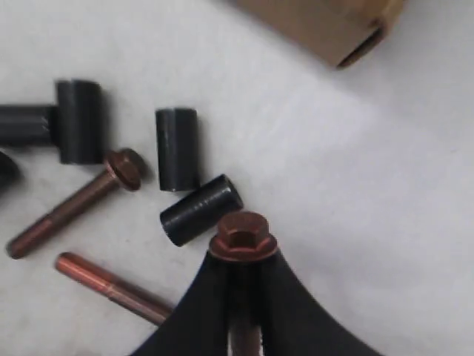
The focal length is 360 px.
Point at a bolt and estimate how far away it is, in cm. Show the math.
Position in the image: (244, 239)
Edge pixels: (243, 211), (243, 262)
Size in the image = 262 - 211 = 51 px
True size ≈ 1.4 cm
Distance = focal length * true size / size in the image = 360 * 1.4 / 51 = 9.9 cm
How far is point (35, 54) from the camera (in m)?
0.149
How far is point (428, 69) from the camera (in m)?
0.154
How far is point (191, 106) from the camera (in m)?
0.154
